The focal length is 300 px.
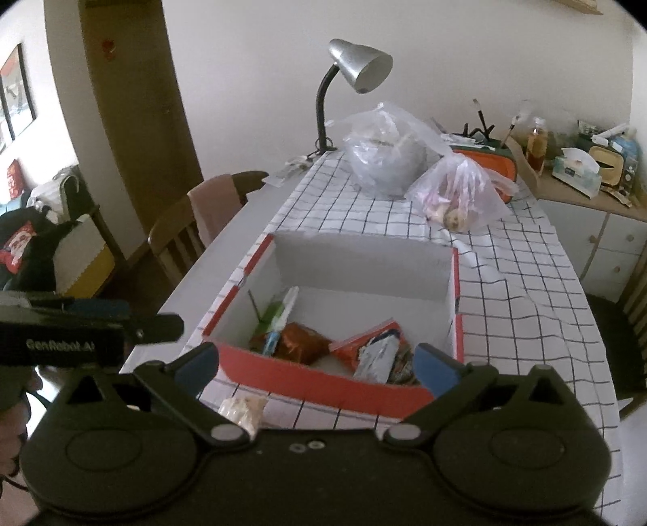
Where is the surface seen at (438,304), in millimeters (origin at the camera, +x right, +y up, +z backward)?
(192, -46, -451)

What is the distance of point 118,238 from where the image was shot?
6.125 feet

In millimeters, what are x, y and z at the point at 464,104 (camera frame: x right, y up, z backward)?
(503, 586, -825)

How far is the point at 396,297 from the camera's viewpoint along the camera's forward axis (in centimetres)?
47.5

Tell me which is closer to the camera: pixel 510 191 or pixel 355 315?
pixel 355 315

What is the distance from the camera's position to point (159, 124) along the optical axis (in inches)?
82.84

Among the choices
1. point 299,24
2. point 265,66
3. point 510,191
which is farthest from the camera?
point 265,66

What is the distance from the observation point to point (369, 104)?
36.59 inches

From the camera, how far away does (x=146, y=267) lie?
2039 mm

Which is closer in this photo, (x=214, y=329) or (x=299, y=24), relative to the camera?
(x=214, y=329)

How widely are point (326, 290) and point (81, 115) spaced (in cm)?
209.1

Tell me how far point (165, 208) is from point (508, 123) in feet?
8.445

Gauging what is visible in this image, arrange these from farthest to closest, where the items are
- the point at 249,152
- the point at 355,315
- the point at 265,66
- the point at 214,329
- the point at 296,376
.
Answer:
the point at 249,152, the point at 265,66, the point at 355,315, the point at 214,329, the point at 296,376

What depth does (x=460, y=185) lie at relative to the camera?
543mm

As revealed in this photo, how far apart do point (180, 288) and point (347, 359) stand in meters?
0.375

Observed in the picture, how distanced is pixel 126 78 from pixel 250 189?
188.7 cm

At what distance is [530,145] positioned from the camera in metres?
0.676

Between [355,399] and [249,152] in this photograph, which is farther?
[249,152]

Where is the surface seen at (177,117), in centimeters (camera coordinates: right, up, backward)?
(-127.6, 143.4, -227.1)

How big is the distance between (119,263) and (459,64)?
2.218 m

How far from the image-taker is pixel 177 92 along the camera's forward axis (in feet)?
7.030

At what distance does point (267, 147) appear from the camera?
1135 mm

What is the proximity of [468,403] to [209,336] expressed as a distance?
12.31 inches
